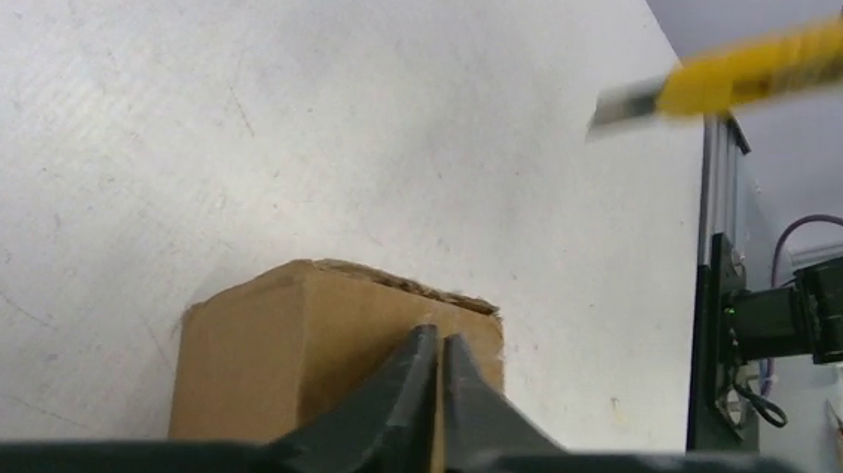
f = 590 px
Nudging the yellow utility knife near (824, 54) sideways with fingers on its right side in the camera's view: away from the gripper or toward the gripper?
Toward the gripper.

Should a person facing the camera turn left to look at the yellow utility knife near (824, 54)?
Yes.

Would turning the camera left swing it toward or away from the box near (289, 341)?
Toward.

